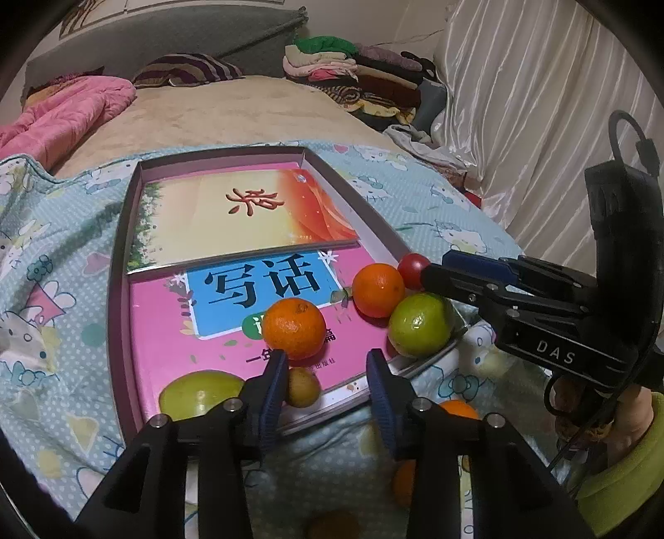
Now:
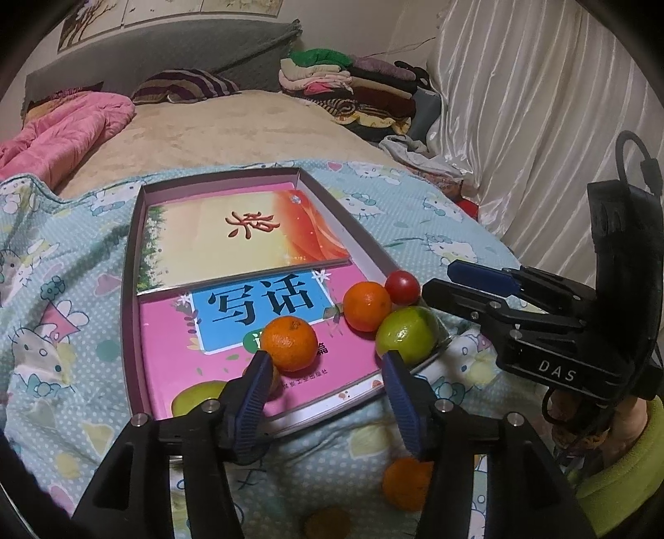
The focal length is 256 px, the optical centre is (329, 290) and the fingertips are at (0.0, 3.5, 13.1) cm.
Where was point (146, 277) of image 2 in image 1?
[138, 255]
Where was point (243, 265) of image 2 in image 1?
[244, 243]
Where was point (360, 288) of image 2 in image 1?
[371, 270]
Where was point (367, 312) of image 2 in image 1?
[380, 296]
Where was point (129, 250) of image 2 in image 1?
[121, 227]
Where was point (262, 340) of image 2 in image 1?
[264, 324]
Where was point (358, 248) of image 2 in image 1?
[367, 230]
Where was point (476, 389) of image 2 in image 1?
[489, 382]
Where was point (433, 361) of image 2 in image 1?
[449, 351]
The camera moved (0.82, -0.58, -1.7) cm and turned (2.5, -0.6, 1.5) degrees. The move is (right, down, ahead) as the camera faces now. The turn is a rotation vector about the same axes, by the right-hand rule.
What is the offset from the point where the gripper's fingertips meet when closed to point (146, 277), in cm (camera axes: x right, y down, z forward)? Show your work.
Same point in image 1: (138, 255)
Lens distortion: too large to triangulate
Estimated depth ≈ 17.7 cm
Right of the camera ≈ -15.6 cm
Down from the camera ≈ -1.1 cm
From the fingertips = (right, down, depth) - fingertips = (-15.6, -1.1, 17.7) - (0.0, 3.5, 13.1) = (-15.6, -4.6, 4.6) cm
Between the fingers? no
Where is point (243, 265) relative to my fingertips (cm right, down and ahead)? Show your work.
Same point in image 1: (244, 243)
Lens distortion: small
Without the rotation = (244, 243) rotated by (-2.5, 0.6, -1.5) degrees = (246, 257)
Shift in y = 257 - 265 = -8 px, too small to triangulate
Estimated depth ≈ 21.3 cm
Right of the camera ≈ -7.5 cm
Down from the camera ≈ -2.2 cm
From the fingertips = (right, down, depth) - fingertips = (-7.5, -2.2, 21.3) - (0.0, 3.5, 13.1) = (-7.5, -5.7, 8.2) cm
Between the fingers? no
